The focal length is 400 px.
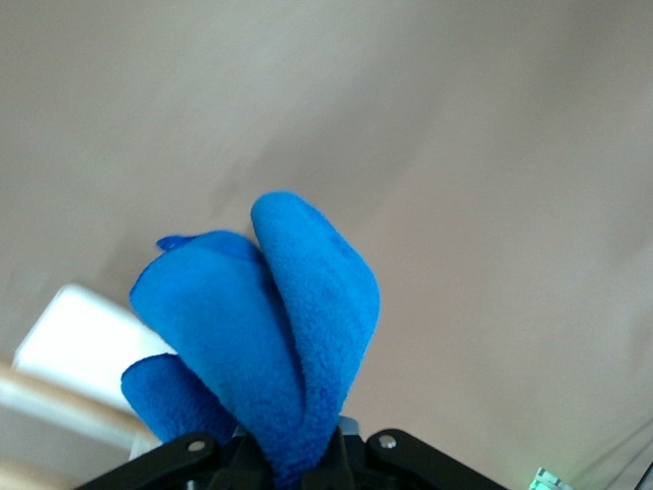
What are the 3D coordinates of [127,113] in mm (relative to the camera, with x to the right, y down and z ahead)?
(-175, -117, 339)

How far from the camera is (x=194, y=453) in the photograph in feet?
0.346

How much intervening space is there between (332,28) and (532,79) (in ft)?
0.797

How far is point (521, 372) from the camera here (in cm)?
51.1

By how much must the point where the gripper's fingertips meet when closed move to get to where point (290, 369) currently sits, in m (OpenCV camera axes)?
(-0.002, -0.025, -0.042)

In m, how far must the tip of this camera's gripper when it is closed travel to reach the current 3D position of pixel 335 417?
0.056

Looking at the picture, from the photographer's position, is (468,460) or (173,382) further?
(468,460)

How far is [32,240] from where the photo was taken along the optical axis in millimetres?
331

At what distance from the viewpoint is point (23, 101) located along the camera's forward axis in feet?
1.039

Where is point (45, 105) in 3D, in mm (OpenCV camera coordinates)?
(-233, -118, 321)

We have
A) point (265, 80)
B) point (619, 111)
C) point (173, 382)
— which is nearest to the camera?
point (173, 382)

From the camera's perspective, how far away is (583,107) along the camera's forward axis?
0.479m

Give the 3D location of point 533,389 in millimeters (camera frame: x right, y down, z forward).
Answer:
(270, 186, 521)

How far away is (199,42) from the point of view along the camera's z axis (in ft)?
1.139

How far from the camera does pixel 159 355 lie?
0.183m

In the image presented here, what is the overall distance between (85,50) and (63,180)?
108 mm

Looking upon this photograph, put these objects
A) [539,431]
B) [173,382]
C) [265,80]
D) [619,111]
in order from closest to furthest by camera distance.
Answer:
[173,382] < [265,80] < [619,111] < [539,431]

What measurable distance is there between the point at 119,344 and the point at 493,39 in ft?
1.616

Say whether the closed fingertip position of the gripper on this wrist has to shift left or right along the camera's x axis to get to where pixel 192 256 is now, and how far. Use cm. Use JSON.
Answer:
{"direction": "left", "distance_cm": 4.8}

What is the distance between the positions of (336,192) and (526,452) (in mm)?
445

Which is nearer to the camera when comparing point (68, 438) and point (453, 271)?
point (68, 438)

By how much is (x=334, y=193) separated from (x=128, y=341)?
0.239m

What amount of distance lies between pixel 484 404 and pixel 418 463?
1.511 feet

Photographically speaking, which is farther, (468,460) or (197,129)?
(468,460)

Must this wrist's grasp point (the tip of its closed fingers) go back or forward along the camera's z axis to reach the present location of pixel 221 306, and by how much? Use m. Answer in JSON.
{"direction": "back", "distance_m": 0.021}

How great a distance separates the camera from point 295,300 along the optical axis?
0.428 ft

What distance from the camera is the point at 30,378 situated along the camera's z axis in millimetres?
342
